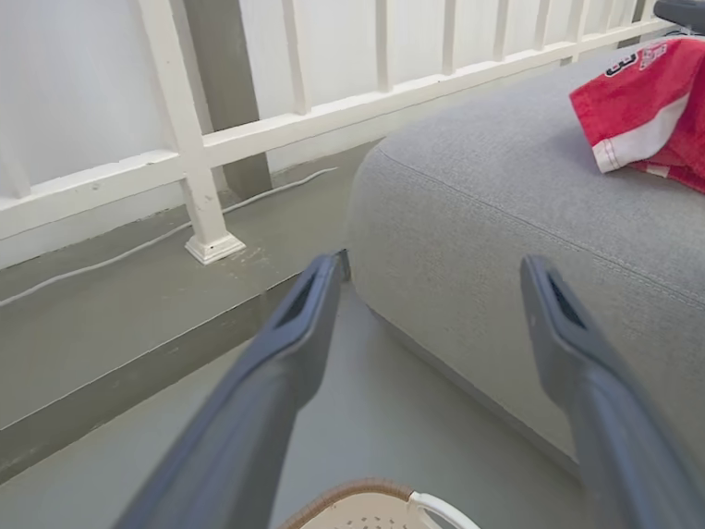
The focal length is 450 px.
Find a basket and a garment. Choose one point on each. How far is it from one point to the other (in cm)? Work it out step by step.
Basket: pixel (367, 519), depth ~ 39.6 cm
Garment: pixel (659, 130), depth ~ 38.6 cm
Gap in the image plane ~ 42.4 cm
Depth gap = 39.6 - 38.6 = 1.0 cm
Distance = sqrt(gap in the image plane**2 + depth gap**2) = sqrt(42.4**2 + 1.0**2) = 42.4 cm
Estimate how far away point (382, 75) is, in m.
0.85
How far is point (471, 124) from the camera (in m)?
0.52
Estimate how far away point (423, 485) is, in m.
0.52
